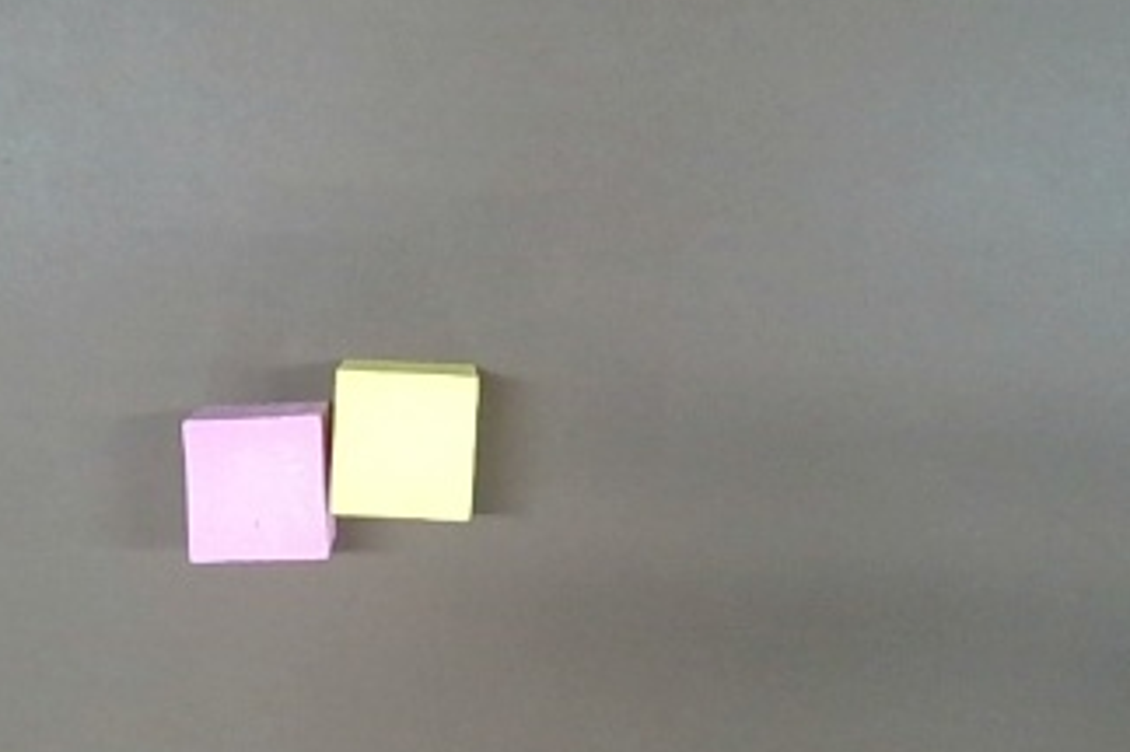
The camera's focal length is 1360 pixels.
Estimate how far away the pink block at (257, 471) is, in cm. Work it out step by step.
Actual size ≈ 6.6 cm
Edge pixels: (254, 408), (263, 562)
Size in the image = √((263 - 254)² + (562 - 408)²) = 154 px
Depth = focal length × actual size / size in the image = 1360 × 6.6 / 154 = 58.3 cm
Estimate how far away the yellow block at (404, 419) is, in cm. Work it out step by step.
Actual size ≈ 6.4 cm
Edge pixels: (400, 515), (407, 364)
Size in the image = √((407 - 400)² + (515 - 364)²) = 151 px
Depth = focal length × actual size / size in the image = 1360 × 6.4 / 151 = 57.6 cm
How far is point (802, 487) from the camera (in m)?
0.640
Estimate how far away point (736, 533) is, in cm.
64.1
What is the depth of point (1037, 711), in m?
0.654
